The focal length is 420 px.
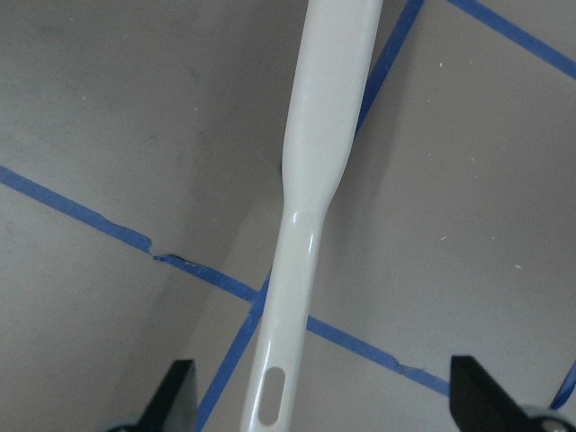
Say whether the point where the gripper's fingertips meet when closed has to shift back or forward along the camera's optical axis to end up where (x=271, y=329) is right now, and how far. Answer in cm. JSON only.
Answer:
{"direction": "forward", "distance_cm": 5.6}

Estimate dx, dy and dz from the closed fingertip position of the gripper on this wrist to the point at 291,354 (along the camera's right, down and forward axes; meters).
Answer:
(-0.011, 0.012, 0.053)

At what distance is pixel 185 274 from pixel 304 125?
13.1 centimetres

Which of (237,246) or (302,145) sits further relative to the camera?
(237,246)

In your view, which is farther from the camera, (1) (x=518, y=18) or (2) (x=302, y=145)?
(1) (x=518, y=18)

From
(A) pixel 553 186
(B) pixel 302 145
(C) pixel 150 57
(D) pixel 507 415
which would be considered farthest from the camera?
(A) pixel 553 186

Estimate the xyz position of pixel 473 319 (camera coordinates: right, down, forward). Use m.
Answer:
(0.132, 0.073, 0.299)

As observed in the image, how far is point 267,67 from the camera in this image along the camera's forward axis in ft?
0.888

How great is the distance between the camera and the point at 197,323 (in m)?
0.286

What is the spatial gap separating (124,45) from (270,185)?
0.128 m

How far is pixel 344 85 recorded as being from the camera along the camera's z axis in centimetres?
22.5

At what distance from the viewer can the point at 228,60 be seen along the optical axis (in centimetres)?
26.9

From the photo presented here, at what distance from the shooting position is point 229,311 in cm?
28.6

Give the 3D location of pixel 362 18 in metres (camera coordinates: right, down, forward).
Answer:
(0.039, -0.106, 0.223)

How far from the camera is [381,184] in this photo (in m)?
0.283

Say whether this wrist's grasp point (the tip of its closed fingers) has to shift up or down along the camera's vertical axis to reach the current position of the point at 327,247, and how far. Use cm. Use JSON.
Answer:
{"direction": "up", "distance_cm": 3.7}

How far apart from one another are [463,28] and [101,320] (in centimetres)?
31.1

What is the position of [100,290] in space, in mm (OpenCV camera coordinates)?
(-126, 49, 279)

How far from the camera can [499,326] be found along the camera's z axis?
300 millimetres

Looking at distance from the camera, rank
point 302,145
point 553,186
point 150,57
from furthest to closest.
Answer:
point 553,186, point 150,57, point 302,145

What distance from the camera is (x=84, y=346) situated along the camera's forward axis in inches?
11.13

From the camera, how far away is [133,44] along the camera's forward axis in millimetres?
264

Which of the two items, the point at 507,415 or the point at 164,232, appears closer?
the point at 507,415

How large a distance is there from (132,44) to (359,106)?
0.492 ft

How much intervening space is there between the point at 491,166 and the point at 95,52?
27.1cm

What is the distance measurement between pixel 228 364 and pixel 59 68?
0.223 m

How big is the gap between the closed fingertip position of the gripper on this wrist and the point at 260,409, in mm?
67
